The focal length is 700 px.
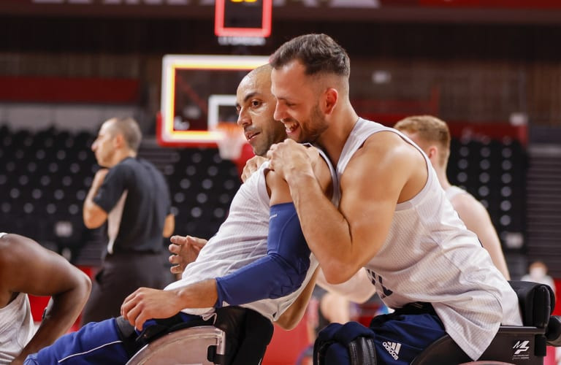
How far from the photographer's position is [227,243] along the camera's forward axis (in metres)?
2.32

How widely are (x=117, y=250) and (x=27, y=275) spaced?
205 cm

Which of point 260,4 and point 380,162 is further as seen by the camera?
point 260,4

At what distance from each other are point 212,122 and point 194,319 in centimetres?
827

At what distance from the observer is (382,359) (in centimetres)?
222

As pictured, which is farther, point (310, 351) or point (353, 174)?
point (310, 351)

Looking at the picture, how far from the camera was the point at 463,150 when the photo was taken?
14.4 metres

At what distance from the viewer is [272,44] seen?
1620 cm

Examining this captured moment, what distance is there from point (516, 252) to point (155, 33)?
9.48 m

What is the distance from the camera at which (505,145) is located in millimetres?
14586

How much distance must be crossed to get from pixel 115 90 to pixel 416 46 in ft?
23.2

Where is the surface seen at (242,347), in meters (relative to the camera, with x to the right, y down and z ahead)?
(-0.12, 0.53, 2.24)

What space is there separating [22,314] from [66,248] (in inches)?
404

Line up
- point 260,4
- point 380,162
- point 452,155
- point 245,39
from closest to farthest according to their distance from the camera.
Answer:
1. point 380,162
2. point 260,4
3. point 245,39
4. point 452,155

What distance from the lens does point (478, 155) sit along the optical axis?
14.4 metres

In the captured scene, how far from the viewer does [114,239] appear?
4.57 metres

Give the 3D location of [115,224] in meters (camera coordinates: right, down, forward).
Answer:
(-1.09, 0.28, 4.61)

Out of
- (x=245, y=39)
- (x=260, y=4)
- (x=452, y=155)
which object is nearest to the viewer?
(x=260, y=4)

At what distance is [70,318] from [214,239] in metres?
0.70

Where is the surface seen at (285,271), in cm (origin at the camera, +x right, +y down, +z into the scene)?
(2, 27, 213)

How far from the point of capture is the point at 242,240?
233cm

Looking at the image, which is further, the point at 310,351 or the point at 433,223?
the point at 310,351

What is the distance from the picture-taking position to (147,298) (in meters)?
2.05
